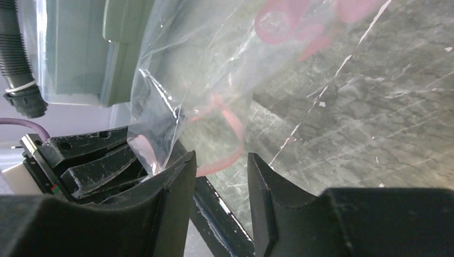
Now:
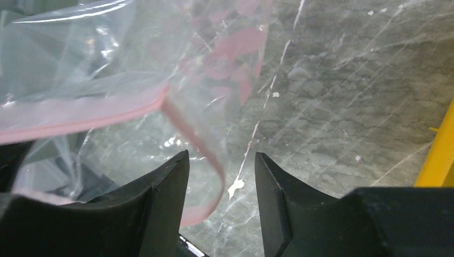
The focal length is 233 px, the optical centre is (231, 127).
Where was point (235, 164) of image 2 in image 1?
[270, 152]
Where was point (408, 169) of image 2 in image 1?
hidden
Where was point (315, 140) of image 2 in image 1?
[346, 156]
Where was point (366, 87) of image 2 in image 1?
[413, 124]
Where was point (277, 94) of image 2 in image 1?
[323, 104]
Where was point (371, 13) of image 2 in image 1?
[449, 49]
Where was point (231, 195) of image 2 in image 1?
hidden
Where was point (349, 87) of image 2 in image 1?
[396, 119]
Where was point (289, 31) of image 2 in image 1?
[353, 45]
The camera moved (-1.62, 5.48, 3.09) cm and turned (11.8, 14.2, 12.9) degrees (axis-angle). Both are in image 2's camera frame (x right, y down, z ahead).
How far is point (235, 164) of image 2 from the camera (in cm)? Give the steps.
Match in image 1: (270, 152)
Lens distortion: small
Without the rotation = (270, 152) rotated by (-11.8, -14.2, -12.9) degrees = (223, 198)
Shift in y = 198 - 164 = 34 px
Pixels from centre = 198 - 127 = 71 px
Depth = (focal length * move down - pixels from centre * move ahead) / shift = (233 * 5.48 - 71 * 3.09) / 34 = (1276.84 - 219.39) / 34 = 1057.45 / 34 = 31.1 cm
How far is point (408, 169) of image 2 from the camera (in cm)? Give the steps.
Match in image 1: hidden, so can't triangulate
Estimated depth ~ 22.2 cm
